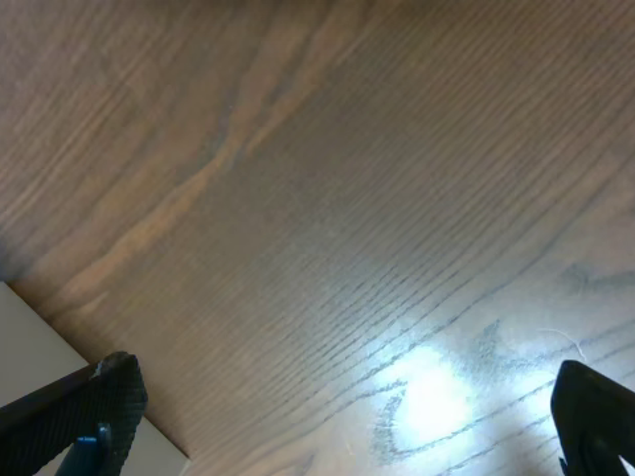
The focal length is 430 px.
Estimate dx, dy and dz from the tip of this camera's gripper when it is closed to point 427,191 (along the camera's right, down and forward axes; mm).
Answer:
(61, -62, 158)

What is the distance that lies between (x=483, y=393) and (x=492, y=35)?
219 millimetres

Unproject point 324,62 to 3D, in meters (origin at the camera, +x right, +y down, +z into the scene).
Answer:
(0.005, -0.101, 0.247)

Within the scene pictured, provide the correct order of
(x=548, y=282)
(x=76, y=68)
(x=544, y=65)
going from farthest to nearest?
(x=76, y=68)
(x=548, y=282)
(x=544, y=65)

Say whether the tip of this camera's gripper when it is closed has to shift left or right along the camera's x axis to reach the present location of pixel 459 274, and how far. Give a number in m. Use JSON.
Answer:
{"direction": "right", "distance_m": 0.083}

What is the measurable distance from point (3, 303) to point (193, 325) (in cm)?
13.2

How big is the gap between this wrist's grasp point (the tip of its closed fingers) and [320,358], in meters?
0.20

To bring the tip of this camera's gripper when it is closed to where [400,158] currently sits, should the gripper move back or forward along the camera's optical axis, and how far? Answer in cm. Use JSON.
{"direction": "forward", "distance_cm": 15.7}

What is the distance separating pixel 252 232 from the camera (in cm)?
27.8

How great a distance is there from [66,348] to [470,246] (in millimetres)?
288

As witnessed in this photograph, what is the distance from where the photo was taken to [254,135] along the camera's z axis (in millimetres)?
263

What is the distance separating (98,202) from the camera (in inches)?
11.47

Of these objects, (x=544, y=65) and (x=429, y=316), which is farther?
(x=429, y=316)

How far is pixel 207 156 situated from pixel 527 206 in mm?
196

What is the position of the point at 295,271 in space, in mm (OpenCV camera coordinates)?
(-14, 22, 279)

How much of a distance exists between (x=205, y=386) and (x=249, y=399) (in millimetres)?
33

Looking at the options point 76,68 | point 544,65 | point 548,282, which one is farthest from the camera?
point 76,68

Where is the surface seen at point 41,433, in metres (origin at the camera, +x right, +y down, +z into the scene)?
(-0.044, 0.031, 0.070)

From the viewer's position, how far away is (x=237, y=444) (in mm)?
316

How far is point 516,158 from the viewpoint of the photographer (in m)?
0.24

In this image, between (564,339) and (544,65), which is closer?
(544,65)

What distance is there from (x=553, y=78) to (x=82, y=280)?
1.068ft

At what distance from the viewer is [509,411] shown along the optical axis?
0.903ft

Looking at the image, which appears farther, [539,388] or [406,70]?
[539,388]

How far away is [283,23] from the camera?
0.807 ft

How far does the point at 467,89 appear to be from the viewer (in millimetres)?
237

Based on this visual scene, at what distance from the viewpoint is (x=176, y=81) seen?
0.867 feet
